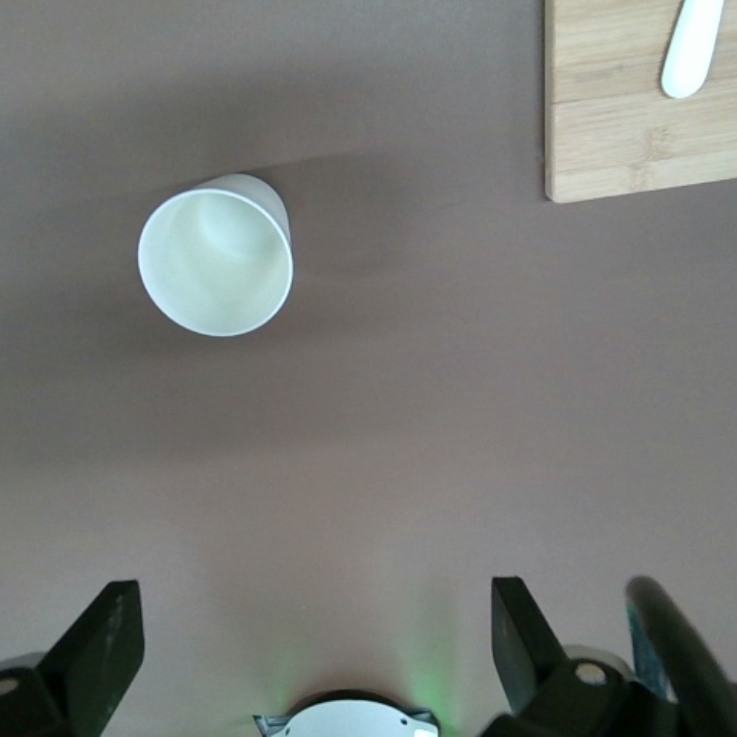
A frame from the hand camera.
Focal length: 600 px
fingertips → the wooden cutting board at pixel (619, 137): 292 mm
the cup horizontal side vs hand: left
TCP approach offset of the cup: 212 mm
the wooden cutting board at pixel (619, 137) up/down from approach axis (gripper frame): up by 168 mm
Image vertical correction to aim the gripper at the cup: up
